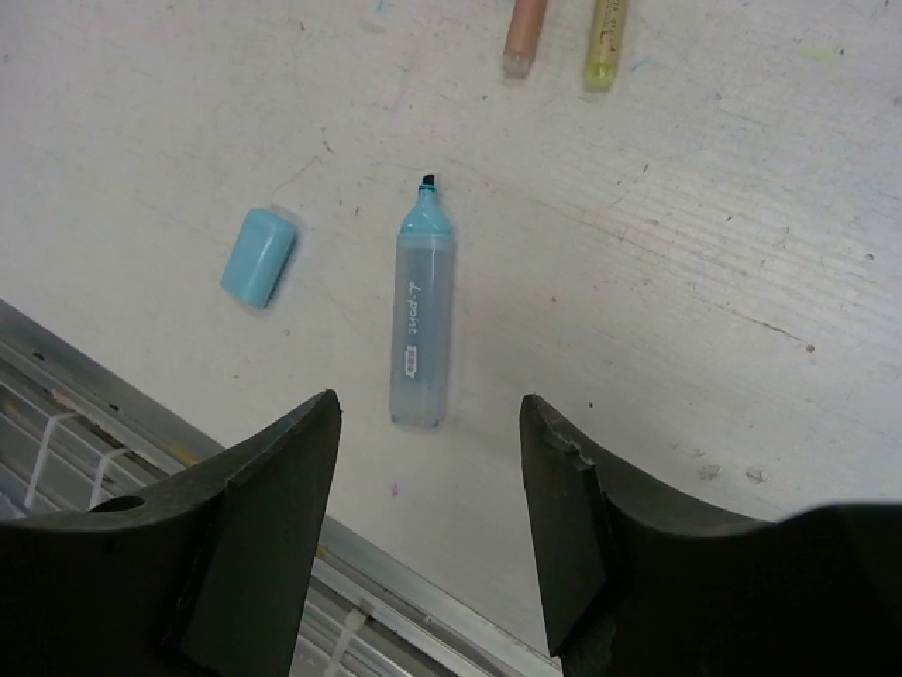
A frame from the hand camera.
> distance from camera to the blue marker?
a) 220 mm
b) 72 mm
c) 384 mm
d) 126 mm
a) 220 mm
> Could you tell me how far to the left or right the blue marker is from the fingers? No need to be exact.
left: 5 mm
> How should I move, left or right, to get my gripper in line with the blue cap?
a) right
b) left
b) left
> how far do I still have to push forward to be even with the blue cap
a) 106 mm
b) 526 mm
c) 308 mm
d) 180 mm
a) 106 mm
